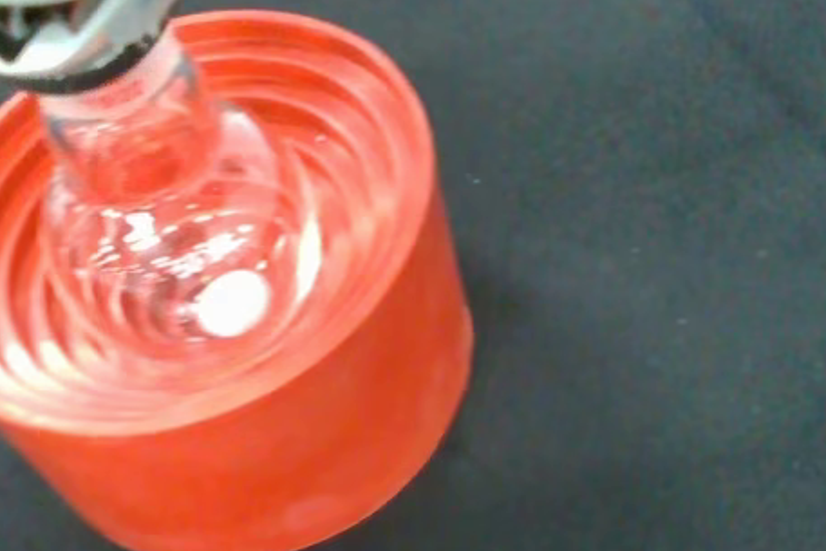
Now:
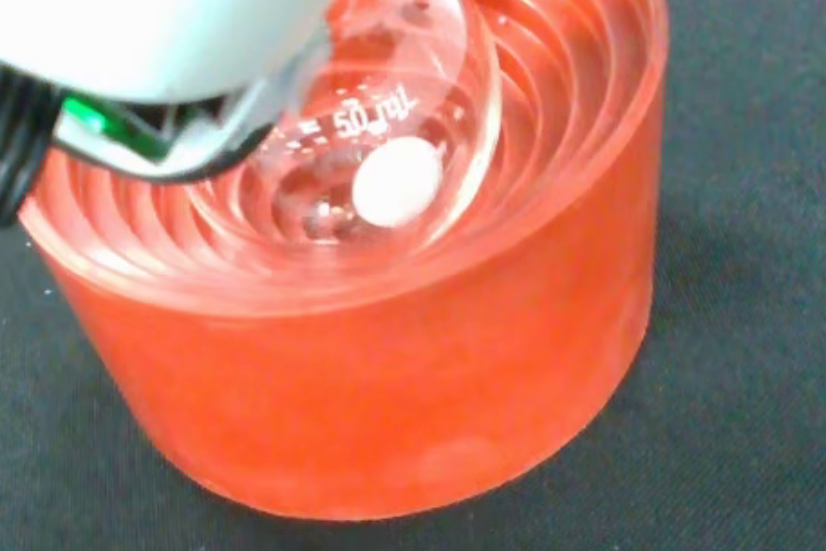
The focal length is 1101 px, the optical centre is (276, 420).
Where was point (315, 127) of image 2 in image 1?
[168, 268]
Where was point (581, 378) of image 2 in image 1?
[406, 435]
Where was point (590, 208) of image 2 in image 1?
[380, 324]
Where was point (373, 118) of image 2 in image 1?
[209, 258]
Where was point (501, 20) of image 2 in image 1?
[318, 139]
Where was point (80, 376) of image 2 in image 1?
[10, 453]
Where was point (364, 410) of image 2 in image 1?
[229, 488]
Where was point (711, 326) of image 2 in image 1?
[517, 371]
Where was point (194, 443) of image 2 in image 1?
[103, 516]
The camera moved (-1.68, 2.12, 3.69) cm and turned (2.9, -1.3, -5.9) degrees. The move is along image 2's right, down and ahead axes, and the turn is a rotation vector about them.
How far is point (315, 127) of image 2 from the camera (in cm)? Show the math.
Match in image 1: (168, 268)
Lens distortion: small
Without the rotation = (168, 268) rotated by (-2.9, 1.3, 5.9) degrees = (207, 316)
Disparity in y = 316 - 127 = 189 px
Pixels from centre = 316 - 420 = -104 px
Depth = (focal length · move down - pixels from centre · move ahead) / disparity = (1101 · 2.12 - (-104) · 3.69) / 189 = (2334.12 - (-383.76)) / 189 = 2717.88 / 189 = 14.4 cm
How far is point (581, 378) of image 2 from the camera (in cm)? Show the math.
Match in image 1: (406, 435)
Lens distortion: small
Without the rotation = (406, 435) rotated by (-2.9, 1.3, 5.9) degrees = (427, 506)
Disparity in x = 427 - 581 = -154 px
Pixels from centre = 427 - 276 = 151 px
Depth = (focal length · move right - pixels from centre · move ahead) / disparity = (1101 · (-1.68) - 151 · 3.69) / (-154) = (-1849.68 - 557.19) / (-154) = -2406.87 / (-154) = 15.6 cm
